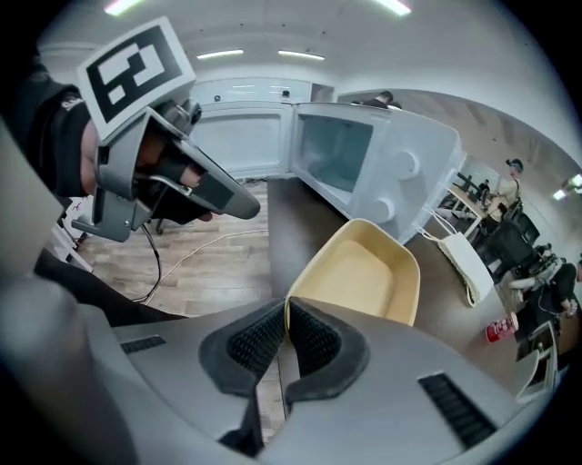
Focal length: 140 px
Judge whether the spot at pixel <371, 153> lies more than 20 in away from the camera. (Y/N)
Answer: N
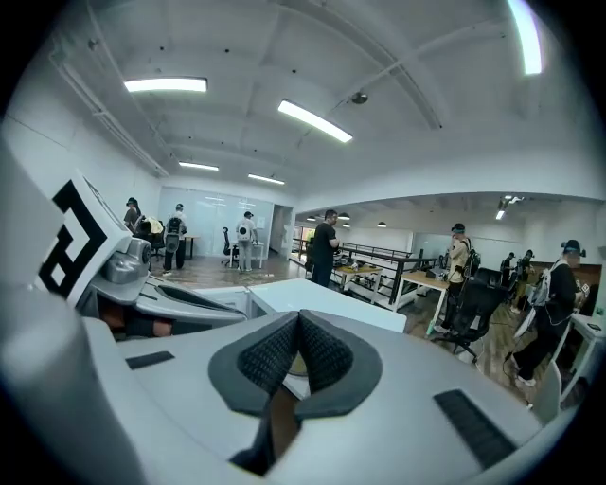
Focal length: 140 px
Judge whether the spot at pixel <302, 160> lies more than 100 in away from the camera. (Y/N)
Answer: Y
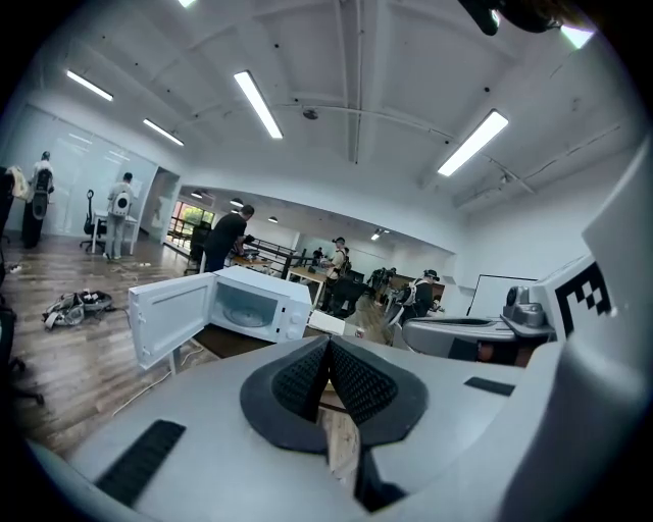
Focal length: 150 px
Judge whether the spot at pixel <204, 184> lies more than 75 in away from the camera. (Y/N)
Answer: Y
